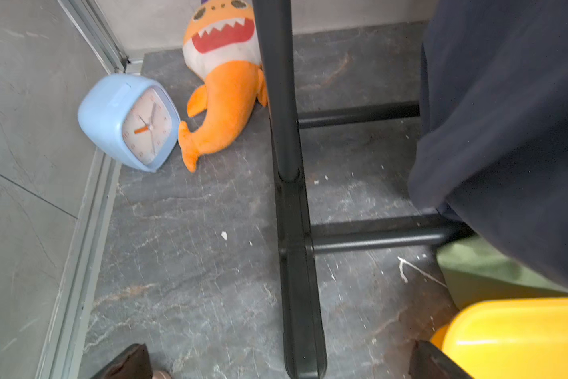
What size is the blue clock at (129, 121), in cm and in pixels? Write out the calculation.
Actual span ≈ 9.6 cm
Edge pixels: (108, 154), (156, 82)
Span in pixels = √((156 - 108)² + (154 - 82)²) = 87 px
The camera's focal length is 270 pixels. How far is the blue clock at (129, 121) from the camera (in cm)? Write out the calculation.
Distance = focal length × actual span / span in pixels = 270 × 9.6 / 87 = 29.8 cm
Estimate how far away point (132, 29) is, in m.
0.463
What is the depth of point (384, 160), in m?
0.343
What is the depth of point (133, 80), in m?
0.297
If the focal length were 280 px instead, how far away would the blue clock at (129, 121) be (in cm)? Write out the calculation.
Distance = focal length × actual span / span in pixels = 280 × 9.6 / 87 = 30.9 cm
